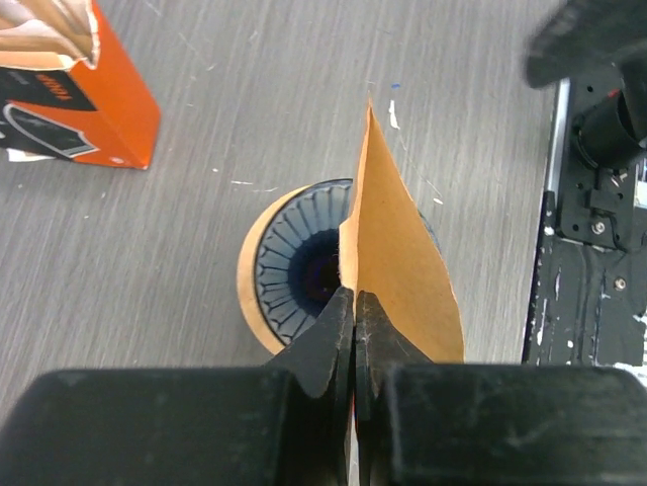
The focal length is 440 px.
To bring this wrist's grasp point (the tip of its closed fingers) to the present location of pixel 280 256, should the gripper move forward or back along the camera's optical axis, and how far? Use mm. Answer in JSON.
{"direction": "forward", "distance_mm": 85}

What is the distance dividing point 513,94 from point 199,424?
0.448 m

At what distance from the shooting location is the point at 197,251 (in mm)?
367

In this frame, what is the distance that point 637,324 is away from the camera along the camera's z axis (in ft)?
1.201

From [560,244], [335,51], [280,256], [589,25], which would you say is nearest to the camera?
[589,25]

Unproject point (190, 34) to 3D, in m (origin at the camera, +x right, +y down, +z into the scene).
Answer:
(-0.118, -0.186, 0.402)

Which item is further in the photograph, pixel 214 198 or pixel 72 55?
pixel 214 198

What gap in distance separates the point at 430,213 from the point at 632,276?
0.643 ft

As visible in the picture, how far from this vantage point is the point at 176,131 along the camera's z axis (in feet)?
1.264

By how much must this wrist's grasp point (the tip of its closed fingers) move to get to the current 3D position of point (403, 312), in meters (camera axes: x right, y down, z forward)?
(0.015, 0.003, -0.012)

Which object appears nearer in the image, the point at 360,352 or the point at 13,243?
the point at 360,352

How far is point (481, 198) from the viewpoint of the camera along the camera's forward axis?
1.266 ft

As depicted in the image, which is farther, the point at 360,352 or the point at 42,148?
the point at 42,148

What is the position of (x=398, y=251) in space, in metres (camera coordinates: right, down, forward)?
(0.023, 0.003, 0.134)

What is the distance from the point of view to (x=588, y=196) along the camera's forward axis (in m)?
0.378

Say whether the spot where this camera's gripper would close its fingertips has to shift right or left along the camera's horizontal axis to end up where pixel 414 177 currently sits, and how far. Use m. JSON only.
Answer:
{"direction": "right", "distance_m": 0.072}

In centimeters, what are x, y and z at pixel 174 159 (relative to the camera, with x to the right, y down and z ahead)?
(-12.5, -7.0, 38.1)

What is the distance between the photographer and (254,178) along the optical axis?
1.248 feet

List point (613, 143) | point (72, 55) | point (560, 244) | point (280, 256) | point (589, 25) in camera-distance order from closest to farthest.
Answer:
point (589, 25)
point (280, 256)
point (72, 55)
point (613, 143)
point (560, 244)

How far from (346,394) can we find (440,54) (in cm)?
40.3

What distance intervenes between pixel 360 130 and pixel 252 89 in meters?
0.102

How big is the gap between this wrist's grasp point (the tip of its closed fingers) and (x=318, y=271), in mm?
133

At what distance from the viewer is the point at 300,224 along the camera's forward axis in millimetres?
236

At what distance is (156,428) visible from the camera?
0.032 metres

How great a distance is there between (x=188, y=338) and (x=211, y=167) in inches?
5.61

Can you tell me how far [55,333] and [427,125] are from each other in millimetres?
353

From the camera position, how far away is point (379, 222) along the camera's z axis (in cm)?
13.0
